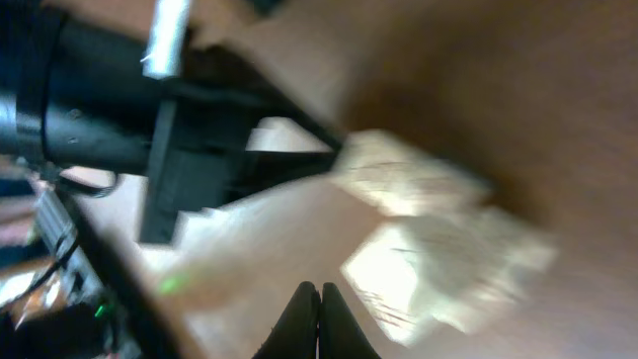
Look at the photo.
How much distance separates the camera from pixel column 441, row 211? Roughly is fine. roughly 0.17 m
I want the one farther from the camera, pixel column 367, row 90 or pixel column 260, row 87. pixel column 367, row 90
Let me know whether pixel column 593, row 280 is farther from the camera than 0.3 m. no
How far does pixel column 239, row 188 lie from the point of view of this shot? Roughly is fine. roughly 0.16 m
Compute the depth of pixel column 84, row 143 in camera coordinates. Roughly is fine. roughly 0.12 m
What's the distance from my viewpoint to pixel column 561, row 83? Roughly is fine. roughly 0.15 m
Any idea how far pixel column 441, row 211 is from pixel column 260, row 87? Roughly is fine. roughly 0.11 m
